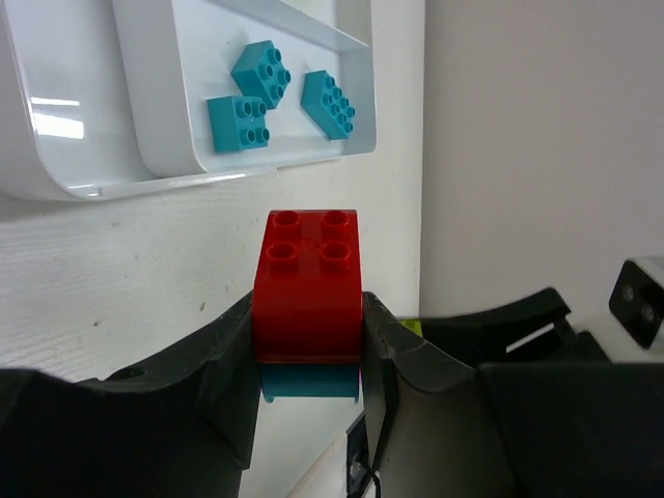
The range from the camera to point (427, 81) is 756 millimeters.
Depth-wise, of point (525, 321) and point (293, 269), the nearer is point (293, 269).
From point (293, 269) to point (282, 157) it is 218 millimeters.
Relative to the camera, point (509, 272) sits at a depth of 740 millimeters.
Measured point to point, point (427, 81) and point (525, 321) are 620 millimeters apart.
